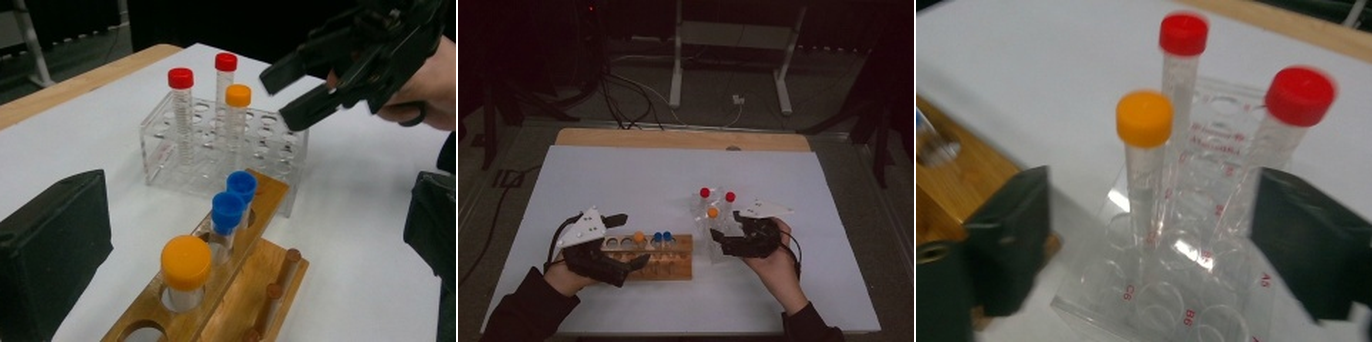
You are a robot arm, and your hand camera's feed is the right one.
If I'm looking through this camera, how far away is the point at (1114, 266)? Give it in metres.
roughly 0.129 metres

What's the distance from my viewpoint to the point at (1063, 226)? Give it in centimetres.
roughly 21.6 centimetres

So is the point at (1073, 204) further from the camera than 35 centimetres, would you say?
no

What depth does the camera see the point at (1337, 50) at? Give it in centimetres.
roughly 37.1 centimetres

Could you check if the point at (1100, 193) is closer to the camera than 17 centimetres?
no

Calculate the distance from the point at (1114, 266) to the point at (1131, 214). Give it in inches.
roughly 1.0 inches

